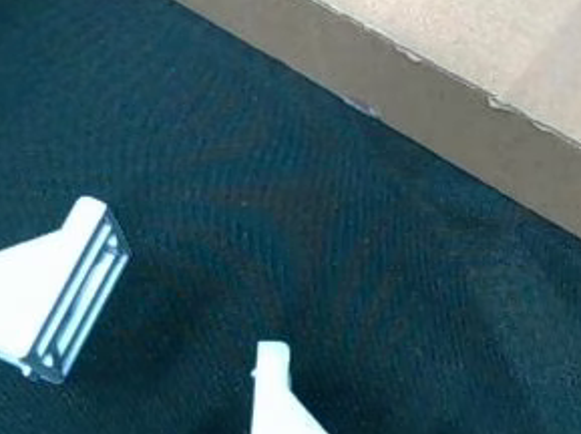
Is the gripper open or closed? Open
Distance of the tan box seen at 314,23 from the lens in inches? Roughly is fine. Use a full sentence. The distance from the camera to the tan box seen at 314,23 comes out to 8 inches.
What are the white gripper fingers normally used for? Grasping and holding objects
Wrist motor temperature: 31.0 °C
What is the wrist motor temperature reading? 31.0 °C
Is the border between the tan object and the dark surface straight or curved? Straight
